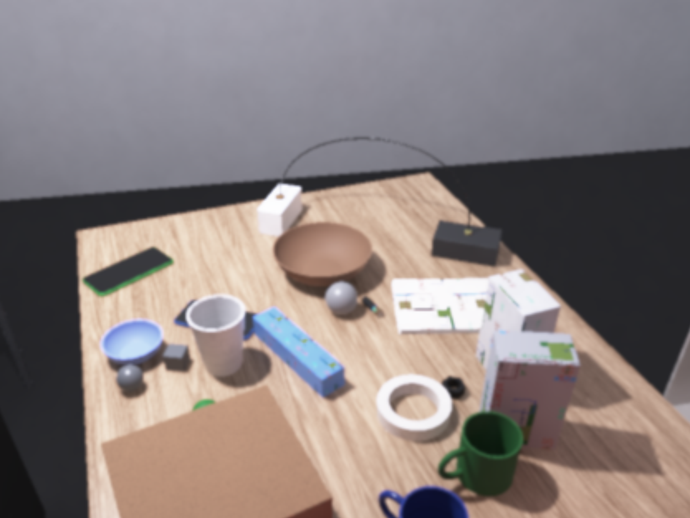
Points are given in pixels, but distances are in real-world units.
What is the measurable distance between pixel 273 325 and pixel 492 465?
42.1cm

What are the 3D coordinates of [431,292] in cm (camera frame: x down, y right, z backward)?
(6.1, 15.7, -115.8)

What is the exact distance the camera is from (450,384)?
97.2 centimetres

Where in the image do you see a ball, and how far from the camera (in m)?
[341, 298], 1.086 m

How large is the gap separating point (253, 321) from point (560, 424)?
50.4 cm

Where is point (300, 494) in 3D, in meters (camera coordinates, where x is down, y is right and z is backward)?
(0.273, -0.052, -0.732)

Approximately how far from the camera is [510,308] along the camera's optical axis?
89.9 centimetres

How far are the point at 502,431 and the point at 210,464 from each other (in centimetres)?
38.0

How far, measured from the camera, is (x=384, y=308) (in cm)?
113.6

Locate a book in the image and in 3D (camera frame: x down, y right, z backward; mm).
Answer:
(439, 305), at (83, 168, -1126)

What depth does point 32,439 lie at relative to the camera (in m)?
1.98

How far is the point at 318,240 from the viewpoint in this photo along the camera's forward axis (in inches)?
50.32

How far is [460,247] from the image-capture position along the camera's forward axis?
1.24 m

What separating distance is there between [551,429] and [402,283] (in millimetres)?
414

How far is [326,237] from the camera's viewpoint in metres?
1.28

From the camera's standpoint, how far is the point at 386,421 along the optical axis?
0.89 m

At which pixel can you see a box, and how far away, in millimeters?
(214,497), 728 millimeters
